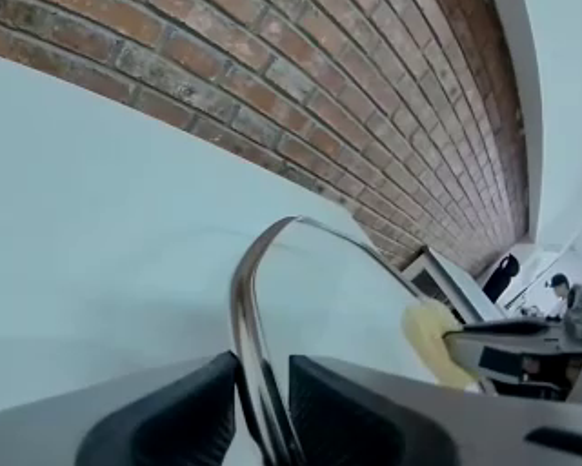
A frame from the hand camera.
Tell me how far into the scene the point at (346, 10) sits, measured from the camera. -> ~45.8cm.
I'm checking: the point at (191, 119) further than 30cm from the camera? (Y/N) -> Y.
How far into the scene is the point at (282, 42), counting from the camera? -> ~46.2cm.
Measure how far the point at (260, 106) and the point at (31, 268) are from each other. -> ~51.4cm.
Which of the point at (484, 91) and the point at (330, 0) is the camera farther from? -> The point at (484, 91).
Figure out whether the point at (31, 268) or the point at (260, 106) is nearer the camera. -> The point at (31, 268).
